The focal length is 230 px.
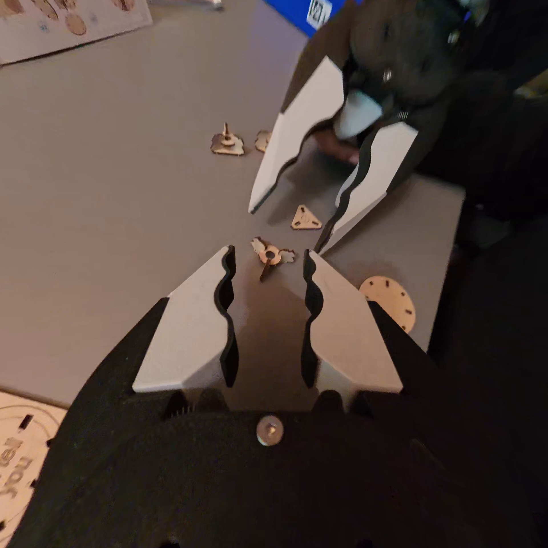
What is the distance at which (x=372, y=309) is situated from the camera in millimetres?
89

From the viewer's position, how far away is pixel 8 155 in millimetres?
171

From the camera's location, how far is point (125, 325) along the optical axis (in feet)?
0.473

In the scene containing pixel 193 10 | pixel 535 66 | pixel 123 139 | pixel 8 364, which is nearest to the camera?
pixel 8 364

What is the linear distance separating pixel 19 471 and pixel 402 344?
176mm

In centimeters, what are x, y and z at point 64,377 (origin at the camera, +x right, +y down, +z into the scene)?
(-11.5, 5.7, 12.6)

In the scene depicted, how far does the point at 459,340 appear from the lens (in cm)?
18.9

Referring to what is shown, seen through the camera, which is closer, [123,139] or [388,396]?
[388,396]

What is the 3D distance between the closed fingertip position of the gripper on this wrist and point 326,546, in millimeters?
130

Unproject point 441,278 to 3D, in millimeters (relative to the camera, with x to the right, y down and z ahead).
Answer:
(164, 4, 224)

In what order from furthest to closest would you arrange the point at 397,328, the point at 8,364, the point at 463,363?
the point at 463,363, the point at 8,364, the point at 397,328

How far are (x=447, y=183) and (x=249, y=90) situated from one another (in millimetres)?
279

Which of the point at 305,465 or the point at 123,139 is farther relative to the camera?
the point at 123,139

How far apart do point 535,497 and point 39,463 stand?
0.259 meters

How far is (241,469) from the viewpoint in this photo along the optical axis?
0.044 meters

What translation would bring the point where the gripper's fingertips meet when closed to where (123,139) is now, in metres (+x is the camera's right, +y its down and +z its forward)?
(-0.133, -0.105, 0.050)

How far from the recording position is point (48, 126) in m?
0.190

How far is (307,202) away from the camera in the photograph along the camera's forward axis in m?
0.225

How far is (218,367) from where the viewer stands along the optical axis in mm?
68

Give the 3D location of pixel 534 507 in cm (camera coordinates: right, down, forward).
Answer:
(14.3, 12.8, 12.6)

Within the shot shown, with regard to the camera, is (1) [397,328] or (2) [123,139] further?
(2) [123,139]

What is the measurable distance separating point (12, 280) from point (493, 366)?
321 mm

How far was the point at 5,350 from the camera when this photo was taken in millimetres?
125

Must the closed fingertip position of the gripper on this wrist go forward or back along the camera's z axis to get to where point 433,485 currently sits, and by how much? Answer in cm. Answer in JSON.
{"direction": "back", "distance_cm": 11.0}

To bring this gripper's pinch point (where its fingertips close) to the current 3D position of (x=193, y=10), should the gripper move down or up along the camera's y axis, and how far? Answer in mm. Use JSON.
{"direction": "up", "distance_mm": 356}

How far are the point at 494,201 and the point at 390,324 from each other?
352 mm

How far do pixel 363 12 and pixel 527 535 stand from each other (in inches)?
11.90
